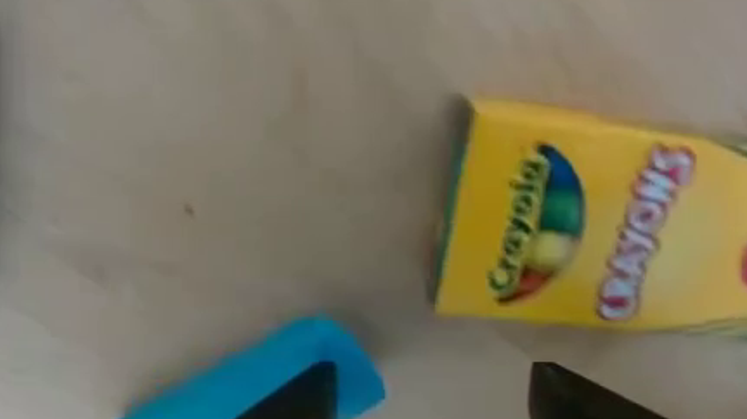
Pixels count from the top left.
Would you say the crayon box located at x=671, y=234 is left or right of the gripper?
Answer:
right
